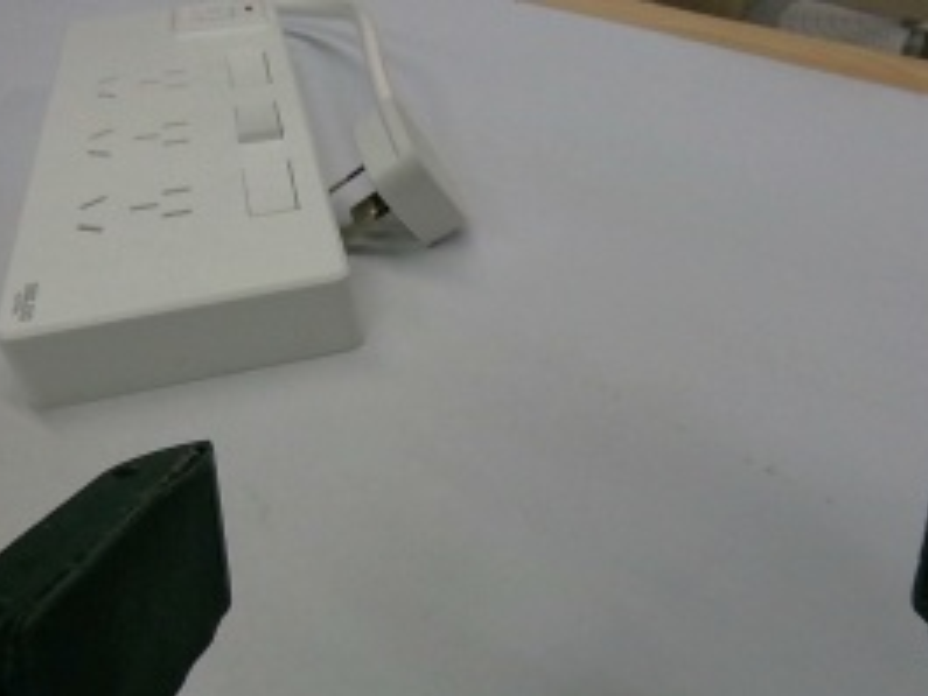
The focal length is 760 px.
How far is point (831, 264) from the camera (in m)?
0.24
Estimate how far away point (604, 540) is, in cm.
16.7
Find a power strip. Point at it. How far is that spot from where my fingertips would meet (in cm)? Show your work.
Where the fingertips would meet: at (563, 463), depth: about 11.2 cm
Power strip: at (176, 285), depth: about 19.0 cm
Forward = object depth - fingertip depth = 19.0 - 11.2 = 7.8 cm
Right of the fingertips: about -9.1 cm
Down from the fingertips: about -4.0 cm
Distance = sqrt(forward^2 + right^2 + down^2) = sqrt(7.8^2 + (-9.1)^2 + (-4.0)^2) = 12.6 cm
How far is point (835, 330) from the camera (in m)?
0.21
